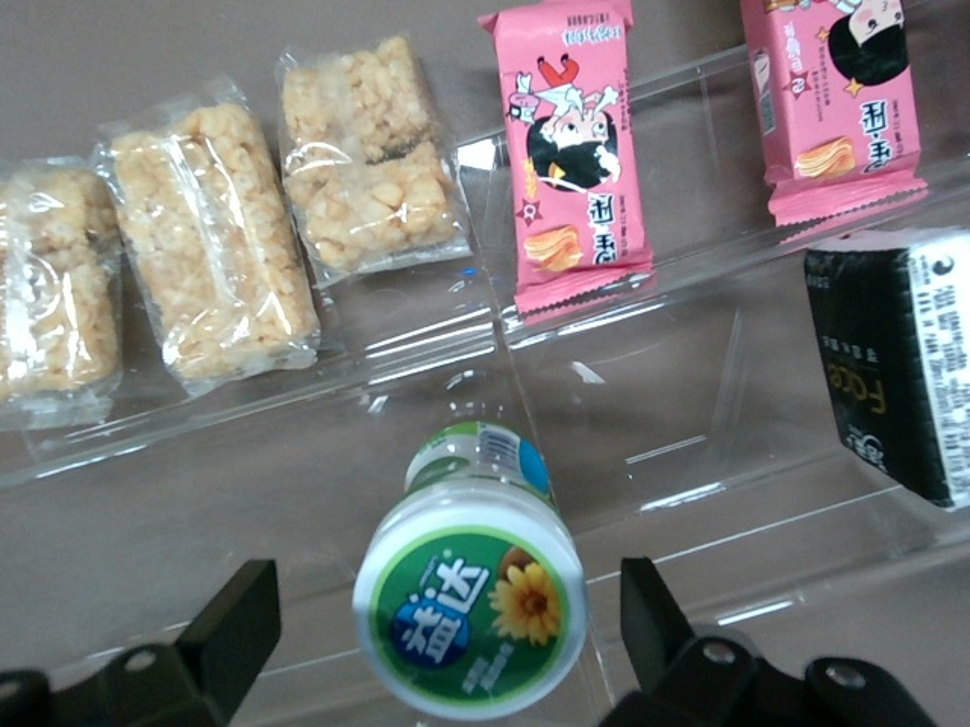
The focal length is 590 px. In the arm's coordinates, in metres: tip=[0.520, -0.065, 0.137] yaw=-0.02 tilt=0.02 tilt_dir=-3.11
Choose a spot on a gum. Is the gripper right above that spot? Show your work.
Gum: at (470, 612)
Spot straight below the gripper: (455, 564)
Offset right in the image ≈ 0.005 m
Offset up in the image ≈ 0.000 m
Image right, in the arm's axes = (cos(yaw), sin(yaw)) = (cos(-0.02), sin(-0.02)) = (1.000, -0.020)
Image up, in the arm's axes = (-sin(yaw), cos(yaw)) = (0.020, 1.000)
Move = offset right · image right + offset up · image up = 0.005 · (1.000, -0.020) + 0.000 · (0.020, 1.000) = (0.005, 0.000) m
New position = tip + move = (0.520, -0.065) + (0.005, 0.000) = (0.525, -0.065) m
Length of the move = √(0.005² + 0.000²) = 0.005 m
Lined up (within 0.02 m)? 0.005 < 0.02, so yes
